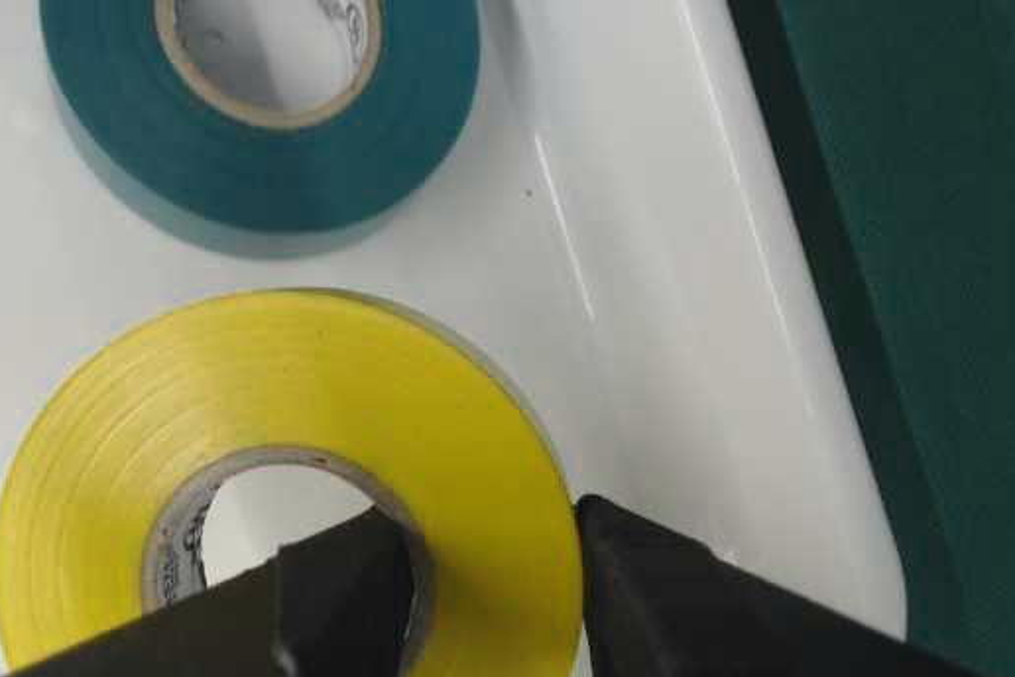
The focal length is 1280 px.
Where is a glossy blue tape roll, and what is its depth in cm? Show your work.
Location: (319, 168)
Opposite edges: (77, 116), (467, 116)
Size in pixels = 467 - 77 = 390 px
Actual size ≈ 6.5 cm
Distance = focal length · actual size / size in pixels = 1280 · 6.5 / 390 = 21.3 cm
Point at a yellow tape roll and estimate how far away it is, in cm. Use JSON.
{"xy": [343, 374], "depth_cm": 13.2}
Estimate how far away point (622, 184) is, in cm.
23.6
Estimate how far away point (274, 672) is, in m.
0.094
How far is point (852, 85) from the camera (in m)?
0.264
